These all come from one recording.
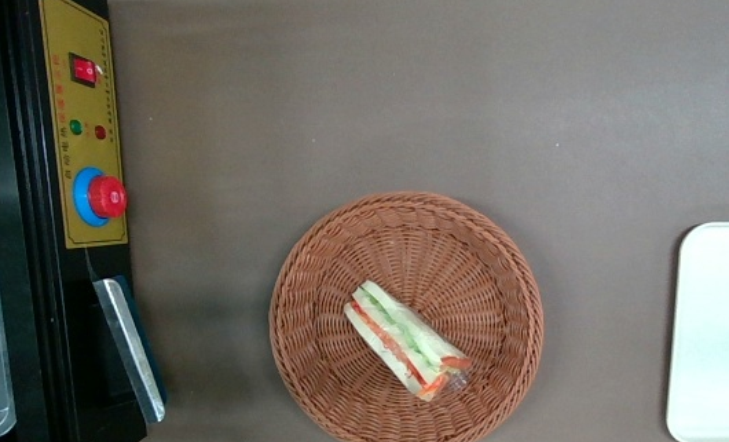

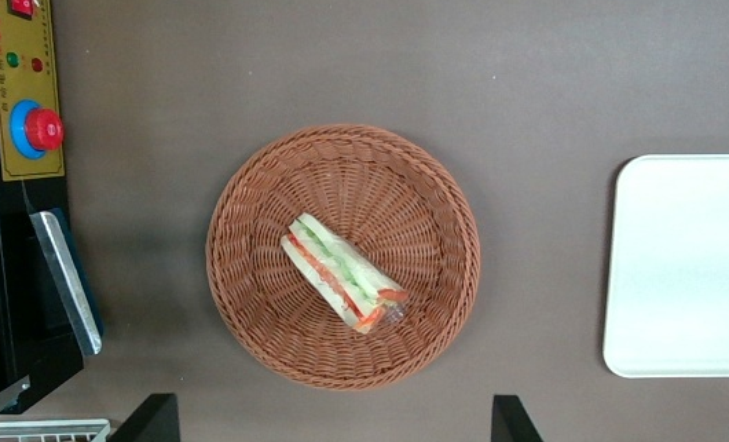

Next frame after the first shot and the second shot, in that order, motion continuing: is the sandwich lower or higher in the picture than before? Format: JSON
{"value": "higher"}
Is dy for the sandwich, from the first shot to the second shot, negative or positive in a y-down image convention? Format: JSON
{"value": "negative"}
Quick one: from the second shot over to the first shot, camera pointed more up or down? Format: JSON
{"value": "up"}
